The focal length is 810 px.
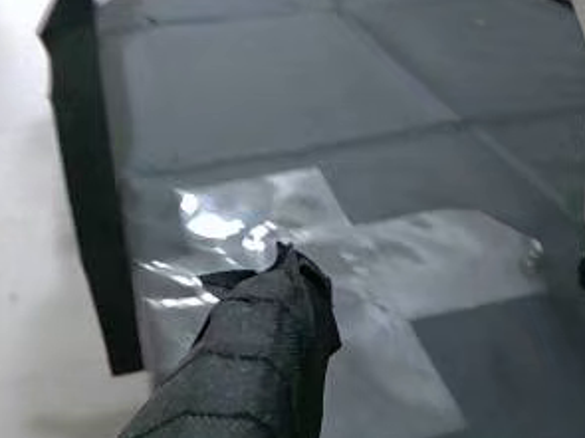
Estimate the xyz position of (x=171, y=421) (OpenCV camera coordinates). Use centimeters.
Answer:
(-1.0, 1.7, 7.1)

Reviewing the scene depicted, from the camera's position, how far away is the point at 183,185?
314 millimetres

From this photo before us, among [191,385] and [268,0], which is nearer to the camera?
[191,385]

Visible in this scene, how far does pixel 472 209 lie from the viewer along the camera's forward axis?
277mm

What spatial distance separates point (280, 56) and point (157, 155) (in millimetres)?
124

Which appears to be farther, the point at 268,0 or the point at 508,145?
the point at 268,0

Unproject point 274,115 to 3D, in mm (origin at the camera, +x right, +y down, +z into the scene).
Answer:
(-7, -46, 366)

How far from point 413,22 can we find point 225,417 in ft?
1.413

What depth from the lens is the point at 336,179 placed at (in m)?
0.306

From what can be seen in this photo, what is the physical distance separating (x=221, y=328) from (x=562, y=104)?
303 millimetres

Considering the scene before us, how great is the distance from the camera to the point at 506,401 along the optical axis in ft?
0.634

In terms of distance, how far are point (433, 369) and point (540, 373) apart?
0.091 ft

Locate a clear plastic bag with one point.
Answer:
(344,240)

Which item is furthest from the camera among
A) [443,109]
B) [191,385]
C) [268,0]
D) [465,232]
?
[268,0]

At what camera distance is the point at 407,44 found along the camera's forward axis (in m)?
0.437

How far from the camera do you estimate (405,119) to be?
0.350 metres

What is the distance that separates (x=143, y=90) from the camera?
0.410 metres

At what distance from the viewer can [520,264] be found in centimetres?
24.4
